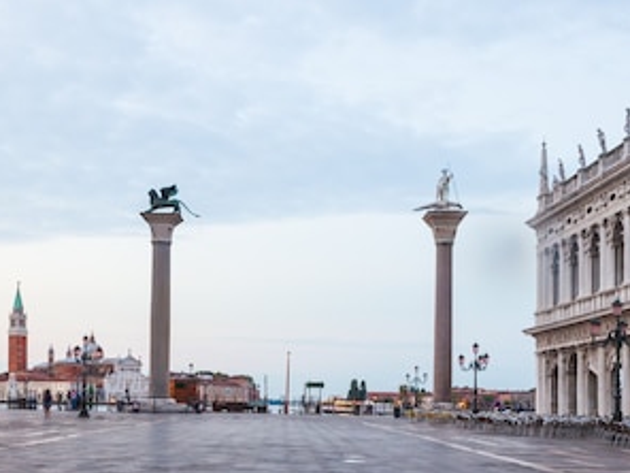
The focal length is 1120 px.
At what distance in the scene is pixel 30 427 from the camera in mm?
34611

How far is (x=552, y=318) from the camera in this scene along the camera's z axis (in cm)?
5868

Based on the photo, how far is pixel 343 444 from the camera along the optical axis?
1031 inches

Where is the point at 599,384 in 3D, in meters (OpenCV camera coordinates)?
(12.80, 6.66, 50.88)

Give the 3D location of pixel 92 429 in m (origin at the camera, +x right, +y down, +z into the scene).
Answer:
(-6.77, 5.86, 34.17)

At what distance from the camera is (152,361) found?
2264 inches

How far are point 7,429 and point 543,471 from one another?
19.6 m

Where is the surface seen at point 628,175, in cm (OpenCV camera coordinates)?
(1324, -256, 4752)

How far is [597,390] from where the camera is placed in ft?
172

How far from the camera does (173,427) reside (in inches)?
1471

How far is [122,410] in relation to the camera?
2602 inches

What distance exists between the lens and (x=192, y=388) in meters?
80.0

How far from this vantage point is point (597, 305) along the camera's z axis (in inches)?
1994
